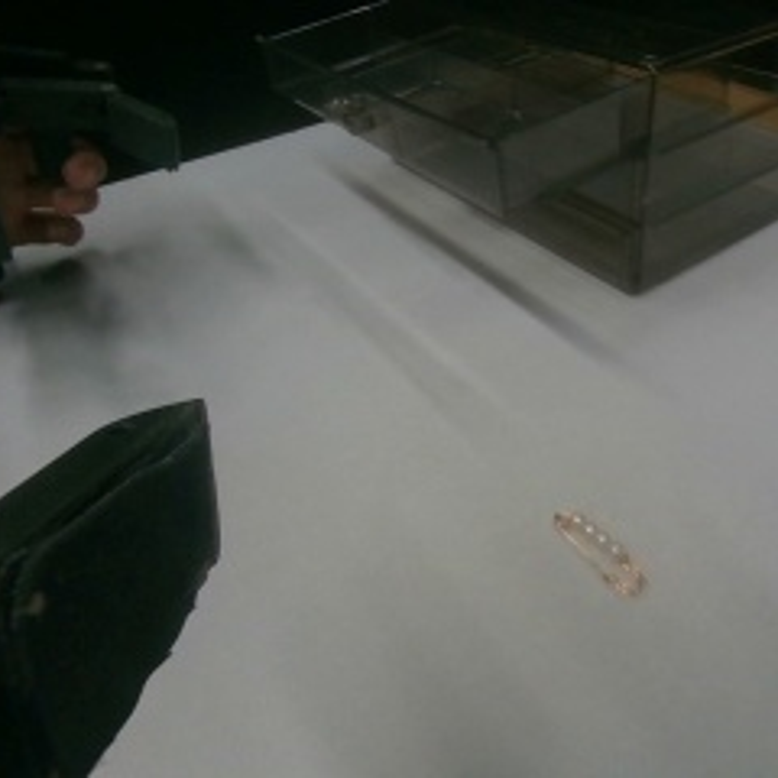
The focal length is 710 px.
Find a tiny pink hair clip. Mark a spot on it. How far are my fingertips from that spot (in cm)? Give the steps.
Where the fingertips would meet: at (540, 429), depth: about 11.2 cm
Tiny pink hair clip: at (598, 552), depth: about 23.2 cm
Forward = object depth - fingertip depth = 23.2 - 11.2 = 12.0 cm
Right of the fingertips: about 2.8 cm
Down from the fingertips: about 4.8 cm
Total distance = sqrt(forward^2 + right^2 + down^2) = sqrt(12.0^2 + 2.8^2 + 4.8^2) = 13.2 cm
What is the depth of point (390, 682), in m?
0.204
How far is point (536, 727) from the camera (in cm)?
19.1
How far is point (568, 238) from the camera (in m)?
0.360
